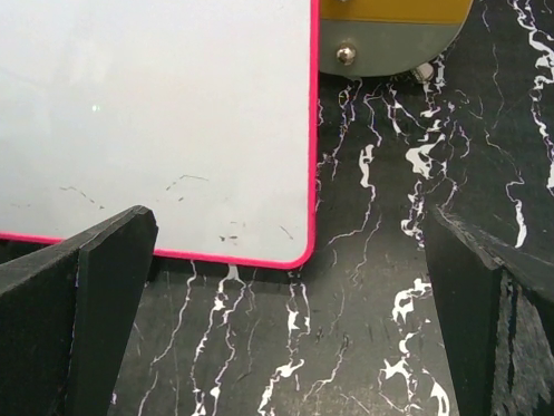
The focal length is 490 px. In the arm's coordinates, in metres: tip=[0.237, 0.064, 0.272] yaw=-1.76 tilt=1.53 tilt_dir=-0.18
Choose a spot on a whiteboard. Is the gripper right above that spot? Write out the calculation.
Whiteboard: at (79, 21)
Spot straight below the gripper: (342, 399)
Offset right in the image ≈ -0.179 m
Offset up in the image ≈ 0.236 m
Image right, in the arm's axes = (cos(yaw), sin(yaw)) = (cos(-1.76), sin(-1.76)) = (-0.188, -0.982)
Image up, in the arm's axes = (-sin(yaw), cos(yaw)) = (0.982, -0.188)
Move = offset right · image right + offset up · image up = -0.179 · (-0.188, -0.982) + 0.236 · (0.982, -0.188) = (0.265, 0.131) m
New position = tip + move = (0.237, 0.064) + (0.265, 0.131) = (0.502, 0.195) m
Length of the move = √(0.265² + 0.131²) = 0.296 m
Lined up (within 0.02 m)? 0.296 ≥ 0.02, so no
